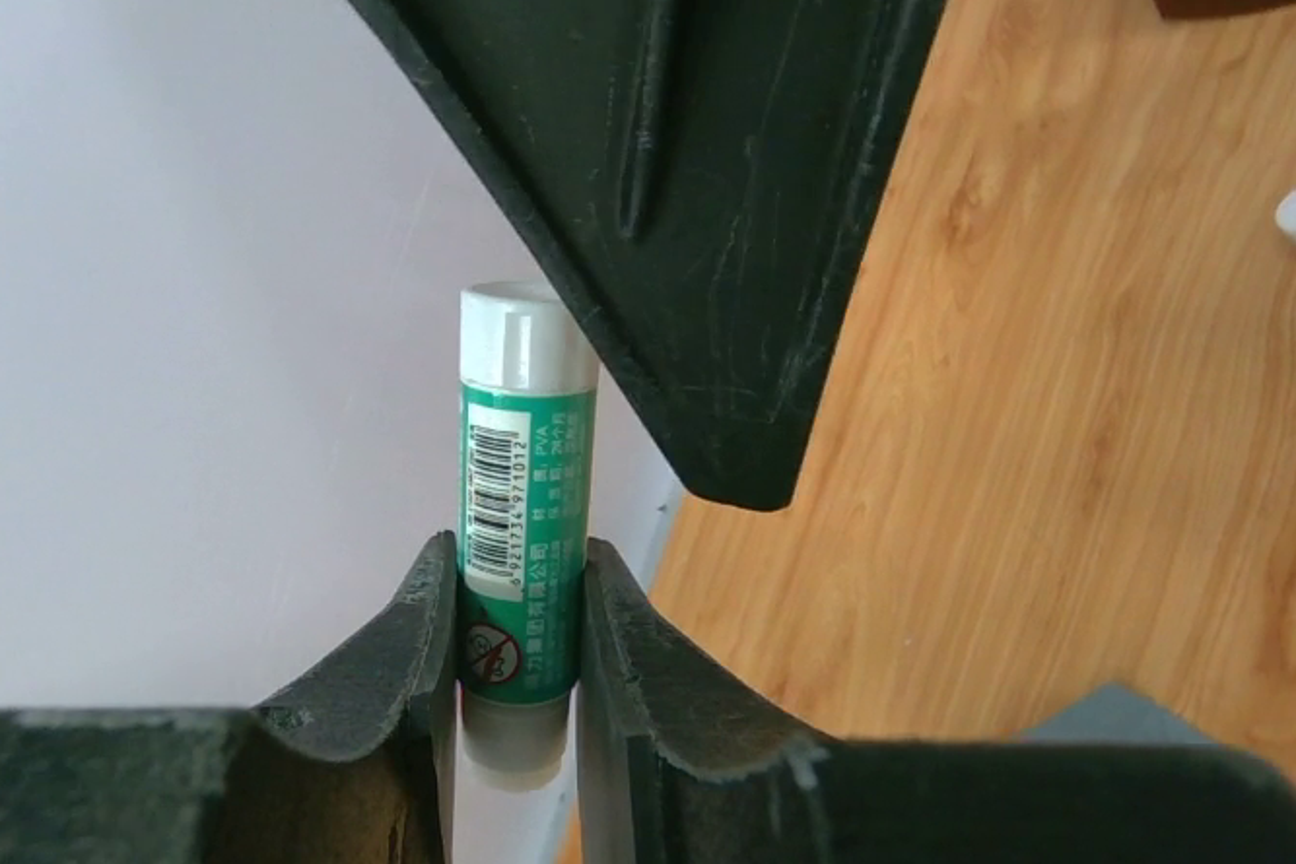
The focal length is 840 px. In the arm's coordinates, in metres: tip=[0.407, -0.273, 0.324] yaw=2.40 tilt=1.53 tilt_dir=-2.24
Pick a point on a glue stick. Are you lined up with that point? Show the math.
Glue stick: pixel (527, 352)
Going straight down, the gripper lands at: (1286, 781)
Error right in the image ≈ 0.045 m, ignoring height (the point only appears left of the landing spot because of the viewpoint)
Error up in the image ≈ 0.002 m
Image right, in the arm's axes = (cos(yaw), sin(yaw)) = (cos(2.40), sin(2.40)) = (-0.737, 0.675)
Image up, in the arm's axes = (-sin(yaw), cos(yaw)) = (-0.675, -0.737)
Move = error right * image right + error up * image up = 0.045 * (-0.737, 0.675) + 0.002 * (-0.675, -0.737) = (-0.035, 0.029) m
Goal = tip + move = (0.407, -0.273) + (-0.035, 0.029) = (0.372, -0.244) m
Distance to move = sqrt((-0.035)^2 + 0.029^2) = 0.045 m
Lined up (within 0.02 m)? 0.045 >= 0.02, so no
